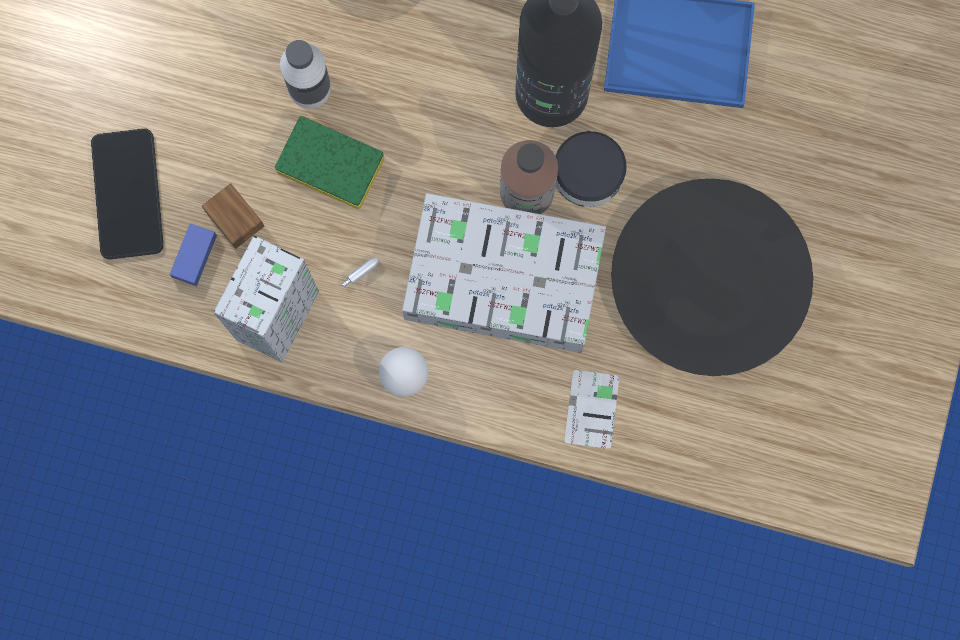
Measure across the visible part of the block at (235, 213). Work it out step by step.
Physical size ≈ 4.3 cm
Edge pixels: (219, 227), (247, 204)
Size in the image = sqrt((247 - 219)^2 + (227 - 204)^2) = 36 px
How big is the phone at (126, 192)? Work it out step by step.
Physical size ≈ 15.2 cm
Edge pixels: (121, 131), (132, 256)
Size in the image = sqrt((132 - 121)^2 + (256 - 131)^2) = 125 px
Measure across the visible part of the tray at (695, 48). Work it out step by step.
Physical size ≈ 16.8 cm
Edge pixels: (610, 39), (749, 55)
Size in the image = sqrt((749 - 610)^2 + (55 - 39)^2) = 140 px
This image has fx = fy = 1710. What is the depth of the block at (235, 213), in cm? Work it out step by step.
Depth = focal length * physical size / size in the image = 1710 * 4.3 / 36 = 204.2 cm
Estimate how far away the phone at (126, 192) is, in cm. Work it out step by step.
Depth = focal length * physical size / size in the image = 1710 * 15.2 / 125 = 207.9 cm
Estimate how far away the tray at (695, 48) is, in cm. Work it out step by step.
Depth = focal length * physical size / size in the image = 1710 * 16.8 / 140 = 205.2 cm
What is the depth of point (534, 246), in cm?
194.4
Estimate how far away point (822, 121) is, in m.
2.032
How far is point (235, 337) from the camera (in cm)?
195.5
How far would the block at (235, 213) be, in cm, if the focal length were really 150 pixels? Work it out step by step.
Depth = focal length * physical size / size in the image = 150 * 4.3 / 36 = 17.9 cm
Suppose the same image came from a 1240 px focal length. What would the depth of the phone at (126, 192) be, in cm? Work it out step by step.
Depth = focal length * physical size / size in the image = 1240 * 15.2 / 125 = 150.8 cm
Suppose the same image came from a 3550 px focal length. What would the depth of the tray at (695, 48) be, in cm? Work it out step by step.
Depth = focal length * physical size / size in the image = 3550 * 16.8 / 140 = 426.0 cm
